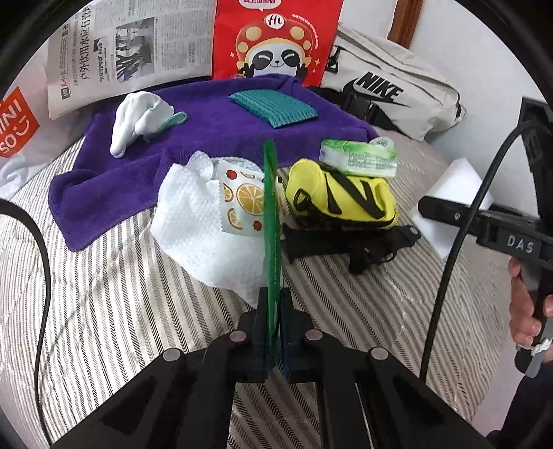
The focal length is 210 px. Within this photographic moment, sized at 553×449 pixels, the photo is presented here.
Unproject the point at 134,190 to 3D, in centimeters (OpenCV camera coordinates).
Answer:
(-10.7, -3.8, 13.5)

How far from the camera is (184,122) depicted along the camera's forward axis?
228mm

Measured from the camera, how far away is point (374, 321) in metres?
0.13

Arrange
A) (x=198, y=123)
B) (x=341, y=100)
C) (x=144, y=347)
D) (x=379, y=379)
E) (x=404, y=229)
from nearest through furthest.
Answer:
(x=379, y=379), (x=144, y=347), (x=404, y=229), (x=198, y=123), (x=341, y=100)

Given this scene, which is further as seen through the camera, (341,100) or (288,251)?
(341,100)

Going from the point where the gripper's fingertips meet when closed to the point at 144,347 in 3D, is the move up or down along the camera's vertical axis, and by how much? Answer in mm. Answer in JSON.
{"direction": "down", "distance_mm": 31}

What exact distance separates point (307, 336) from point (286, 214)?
4.45 inches

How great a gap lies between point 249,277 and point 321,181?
8.5 centimetres

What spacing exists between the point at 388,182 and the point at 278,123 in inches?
6.10

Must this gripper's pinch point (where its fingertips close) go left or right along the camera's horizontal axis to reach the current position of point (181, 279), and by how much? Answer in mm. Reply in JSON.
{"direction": "left", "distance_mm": 59}

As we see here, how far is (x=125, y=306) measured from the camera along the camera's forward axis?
110 millimetres

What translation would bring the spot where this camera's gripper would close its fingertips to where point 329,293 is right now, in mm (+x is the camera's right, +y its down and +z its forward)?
(39, 2, 8)

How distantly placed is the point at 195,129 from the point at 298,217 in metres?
0.17

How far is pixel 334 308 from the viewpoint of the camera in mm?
132

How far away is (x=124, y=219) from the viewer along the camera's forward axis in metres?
0.14

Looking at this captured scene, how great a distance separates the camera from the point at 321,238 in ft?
0.53

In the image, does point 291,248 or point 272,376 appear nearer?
point 272,376

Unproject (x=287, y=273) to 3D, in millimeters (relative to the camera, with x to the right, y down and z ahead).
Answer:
(10, 23, 143)

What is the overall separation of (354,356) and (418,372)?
106mm

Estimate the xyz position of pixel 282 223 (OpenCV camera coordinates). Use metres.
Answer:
(0.008, -0.012, 0.165)

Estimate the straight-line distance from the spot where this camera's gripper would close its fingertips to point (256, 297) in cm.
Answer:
1.1

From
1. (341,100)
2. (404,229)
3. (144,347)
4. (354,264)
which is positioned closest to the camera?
(144,347)

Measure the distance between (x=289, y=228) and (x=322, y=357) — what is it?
11.2cm

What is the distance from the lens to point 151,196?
14.2cm

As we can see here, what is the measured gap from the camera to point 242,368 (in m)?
0.06

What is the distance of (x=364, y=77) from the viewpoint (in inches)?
11.77

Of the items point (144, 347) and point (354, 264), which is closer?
point (144, 347)
